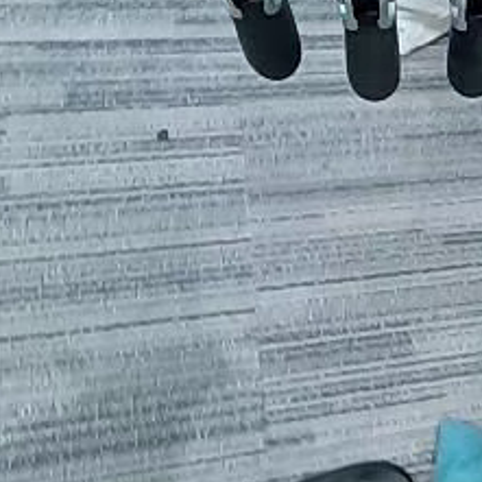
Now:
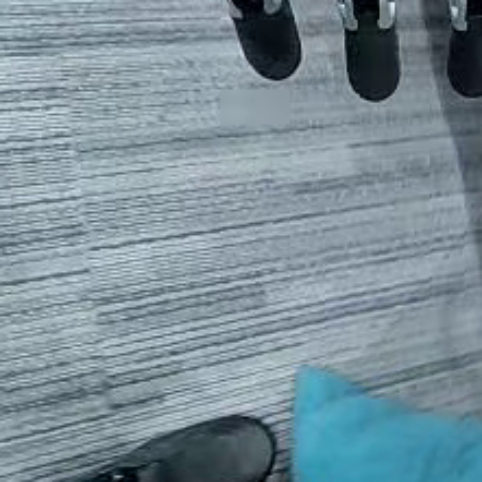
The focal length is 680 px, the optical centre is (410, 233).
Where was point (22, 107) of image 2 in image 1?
[205, 154]
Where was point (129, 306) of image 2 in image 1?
[288, 346]
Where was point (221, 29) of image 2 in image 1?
hidden
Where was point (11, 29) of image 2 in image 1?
[198, 80]
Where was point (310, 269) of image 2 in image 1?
[455, 321]
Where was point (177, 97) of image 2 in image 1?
[340, 146]
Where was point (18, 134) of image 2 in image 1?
[200, 178]
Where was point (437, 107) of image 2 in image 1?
out of view
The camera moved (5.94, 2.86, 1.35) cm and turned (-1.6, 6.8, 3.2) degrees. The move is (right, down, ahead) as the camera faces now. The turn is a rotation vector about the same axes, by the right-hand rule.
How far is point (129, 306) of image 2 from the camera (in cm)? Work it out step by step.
In image 1: (288, 346)
Lens distortion: small
Corrected for the turn = (288, 346) rotated by (1.6, -6.8, -3.2) degrees = (209, 339)
Shift in x = 209 − 129 = 80 px
Pixels from centre = 209 − 410 = -201 px
Depth = (focal length × move right − pixels from centre × move ahead) / shift = (680 × 5.94 − (-201) × 1.35) / 80 = (4039.2 − (-271.35)) / 80 = 4310.55 / 80 = 53.9 cm
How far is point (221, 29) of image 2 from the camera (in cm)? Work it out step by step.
In image 1: hidden, so can't triangulate
Estimated depth ≈ 61.6 cm
